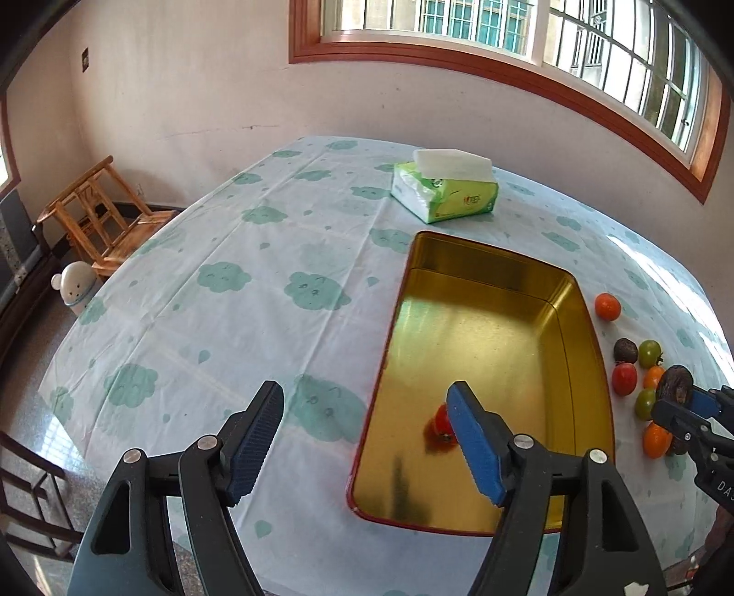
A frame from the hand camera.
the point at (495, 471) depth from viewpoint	0.065 metres
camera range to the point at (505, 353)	0.229 metres
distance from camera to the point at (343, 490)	0.155 metres
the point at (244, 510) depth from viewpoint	0.139 metres
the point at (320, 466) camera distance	0.165 metres
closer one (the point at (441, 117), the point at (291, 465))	The point at (291, 465)
